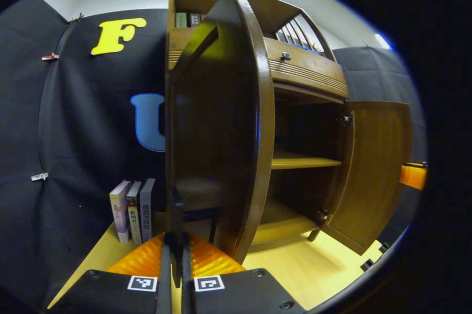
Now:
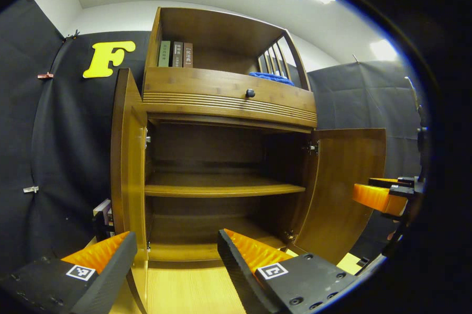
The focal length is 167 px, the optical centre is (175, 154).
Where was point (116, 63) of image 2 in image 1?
[126, 38]
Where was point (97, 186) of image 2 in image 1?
[113, 167]
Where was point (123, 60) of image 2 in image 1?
[135, 35]
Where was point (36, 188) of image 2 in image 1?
[45, 175]
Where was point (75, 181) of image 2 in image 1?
[88, 164]
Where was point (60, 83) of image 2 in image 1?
[67, 63]
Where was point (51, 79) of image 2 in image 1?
[57, 60]
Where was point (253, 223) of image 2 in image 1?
[282, 204]
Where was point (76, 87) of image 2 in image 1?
[84, 65]
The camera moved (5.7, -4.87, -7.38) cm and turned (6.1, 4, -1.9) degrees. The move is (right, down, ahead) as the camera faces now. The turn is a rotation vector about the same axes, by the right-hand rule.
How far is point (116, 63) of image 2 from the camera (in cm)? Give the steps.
Same point in image 1: (126, 38)
Lens distortion: too large to triangulate
Depth by eye ~ 82.5 cm
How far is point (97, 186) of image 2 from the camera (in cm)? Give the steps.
Same point in image 1: (113, 167)
Lens distortion: too large to triangulate
Depth by eye ~ 85.9 cm
